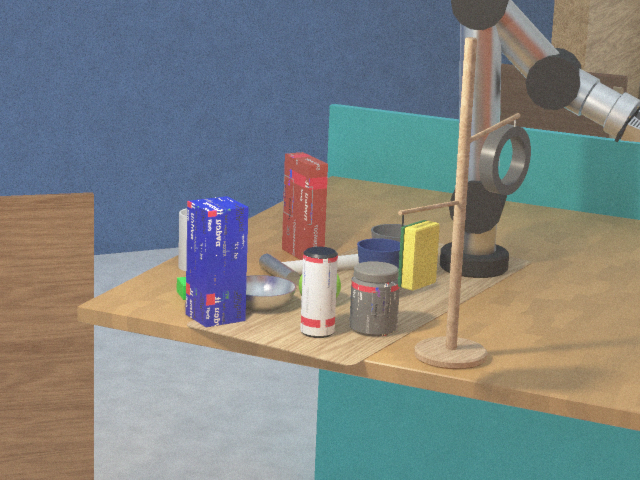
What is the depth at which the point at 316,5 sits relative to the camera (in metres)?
5.537

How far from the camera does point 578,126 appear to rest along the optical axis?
438.7 cm

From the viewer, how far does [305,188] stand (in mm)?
2807

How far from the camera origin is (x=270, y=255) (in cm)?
277.7

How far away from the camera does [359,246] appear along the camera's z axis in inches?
103.34

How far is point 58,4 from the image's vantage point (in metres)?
5.145

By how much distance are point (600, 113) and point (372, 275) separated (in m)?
0.556

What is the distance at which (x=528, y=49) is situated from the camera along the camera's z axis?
8.897 ft

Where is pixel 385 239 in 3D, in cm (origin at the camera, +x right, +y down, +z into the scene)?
(11.0, -0.1, 267.2)

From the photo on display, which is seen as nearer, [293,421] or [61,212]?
[61,212]

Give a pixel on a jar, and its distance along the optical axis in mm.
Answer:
(374,299), 2448 mm

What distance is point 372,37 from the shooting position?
566.4 centimetres

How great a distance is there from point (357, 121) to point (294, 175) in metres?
0.602

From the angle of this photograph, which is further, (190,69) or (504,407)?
(190,69)

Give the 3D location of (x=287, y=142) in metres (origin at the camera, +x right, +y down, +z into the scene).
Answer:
(-0.115, -0.345, 5.633)

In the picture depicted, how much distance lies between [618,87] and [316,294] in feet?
6.922

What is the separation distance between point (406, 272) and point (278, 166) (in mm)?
3431

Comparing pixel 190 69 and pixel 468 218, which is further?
pixel 190 69
